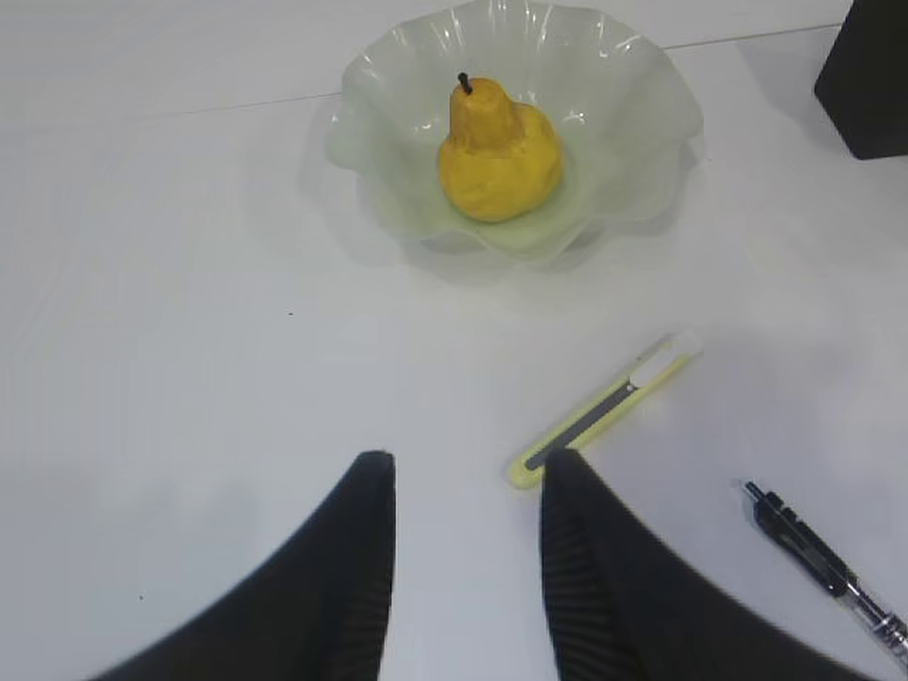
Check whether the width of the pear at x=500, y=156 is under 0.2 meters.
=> Yep.
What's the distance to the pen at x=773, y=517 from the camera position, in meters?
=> Roughly 0.323 meters.
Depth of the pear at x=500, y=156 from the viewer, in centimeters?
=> Maybe 39.0 centimeters.
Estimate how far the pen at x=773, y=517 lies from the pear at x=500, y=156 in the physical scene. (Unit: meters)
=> I get 0.228 meters.
